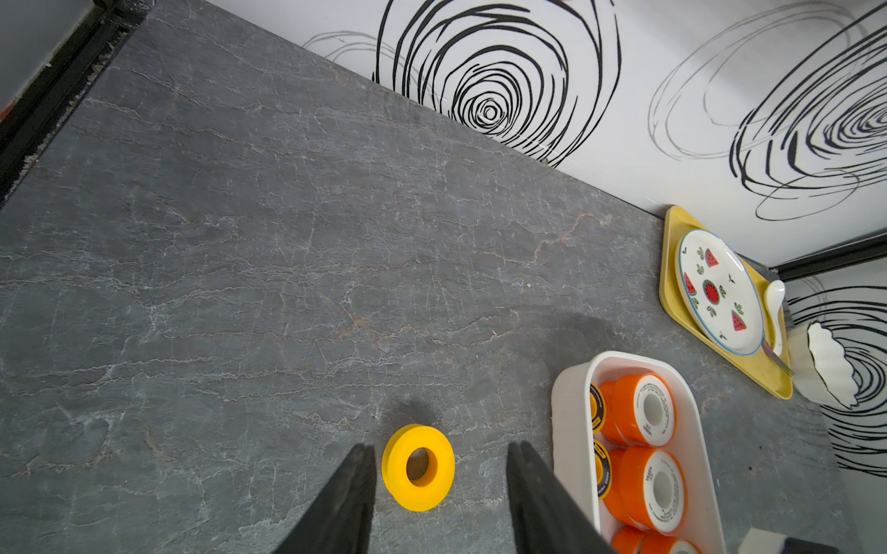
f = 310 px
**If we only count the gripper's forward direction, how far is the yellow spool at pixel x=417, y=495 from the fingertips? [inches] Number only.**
3.3

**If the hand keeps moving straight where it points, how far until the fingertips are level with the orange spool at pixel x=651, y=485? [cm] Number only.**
12.4

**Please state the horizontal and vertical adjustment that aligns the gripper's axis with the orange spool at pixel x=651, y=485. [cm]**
right by 20.8, then down by 21.9

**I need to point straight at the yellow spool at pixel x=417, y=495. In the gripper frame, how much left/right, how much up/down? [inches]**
left by 0.7, then down by 6.5

